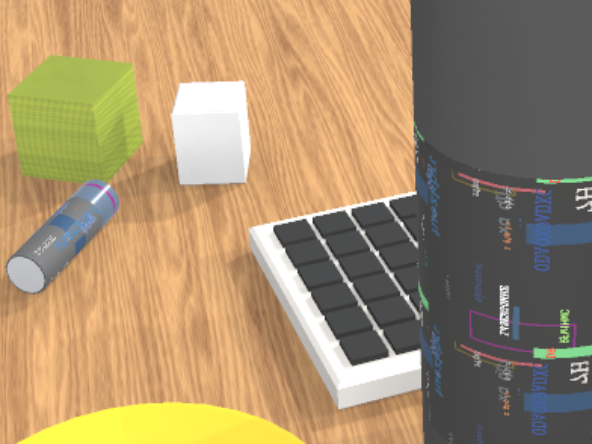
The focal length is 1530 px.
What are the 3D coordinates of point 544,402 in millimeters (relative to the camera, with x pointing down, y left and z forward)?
(59, -81, 499)

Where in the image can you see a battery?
(62, 237)

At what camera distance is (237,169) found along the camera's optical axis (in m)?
0.771

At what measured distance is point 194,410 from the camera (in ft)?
1.951

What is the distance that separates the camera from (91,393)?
63.7 cm

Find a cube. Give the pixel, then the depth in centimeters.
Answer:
(76,120), 76.7 centimeters

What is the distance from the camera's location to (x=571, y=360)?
1.608 feet

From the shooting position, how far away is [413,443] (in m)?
0.596

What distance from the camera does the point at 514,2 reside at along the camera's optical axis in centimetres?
42.9

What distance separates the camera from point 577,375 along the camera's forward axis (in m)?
0.494

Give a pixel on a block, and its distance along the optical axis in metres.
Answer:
(212,133), 0.761 metres

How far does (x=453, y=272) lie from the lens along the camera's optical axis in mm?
492
